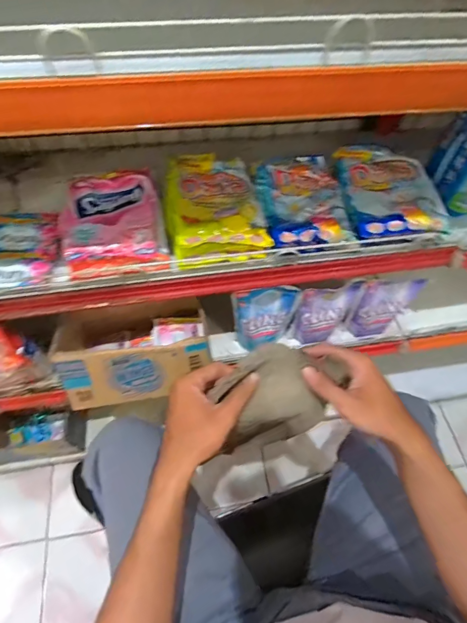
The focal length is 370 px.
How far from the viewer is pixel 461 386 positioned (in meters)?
1.510

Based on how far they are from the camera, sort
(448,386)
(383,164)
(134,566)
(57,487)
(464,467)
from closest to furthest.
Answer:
(134,566)
(383,164)
(57,487)
(464,467)
(448,386)

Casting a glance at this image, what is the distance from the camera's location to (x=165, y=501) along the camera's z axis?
1.167 feet

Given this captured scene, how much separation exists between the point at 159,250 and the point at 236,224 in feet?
0.405

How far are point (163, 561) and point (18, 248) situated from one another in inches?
18.92

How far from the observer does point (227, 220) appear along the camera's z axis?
565mm

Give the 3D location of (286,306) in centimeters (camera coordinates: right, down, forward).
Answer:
(10.0, -1.0, 68.4)

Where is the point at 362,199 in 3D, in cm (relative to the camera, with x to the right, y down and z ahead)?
(21.7, -18.8, 61.2)

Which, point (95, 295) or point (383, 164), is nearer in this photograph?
point (95, 295)

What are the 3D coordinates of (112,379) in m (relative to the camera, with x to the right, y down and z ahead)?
(-0.204, 0.115, 0.613)

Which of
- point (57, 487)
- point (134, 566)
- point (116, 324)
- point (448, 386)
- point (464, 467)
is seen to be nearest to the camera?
point (134, 566)

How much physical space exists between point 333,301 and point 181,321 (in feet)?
0.978

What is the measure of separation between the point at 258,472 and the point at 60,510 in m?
0.547

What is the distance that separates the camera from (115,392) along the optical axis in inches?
24.96

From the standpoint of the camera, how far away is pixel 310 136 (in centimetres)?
77.9

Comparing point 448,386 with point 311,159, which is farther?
point 448,386

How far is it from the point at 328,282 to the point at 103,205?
0.405 meters

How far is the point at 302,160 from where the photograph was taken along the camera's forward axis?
2.260 feet

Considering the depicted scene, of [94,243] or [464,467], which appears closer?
[94,243]

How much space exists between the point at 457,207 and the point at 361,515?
1.778ft

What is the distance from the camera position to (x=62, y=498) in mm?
994

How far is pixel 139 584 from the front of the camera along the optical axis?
1.103 ft

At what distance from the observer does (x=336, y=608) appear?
36.6cm
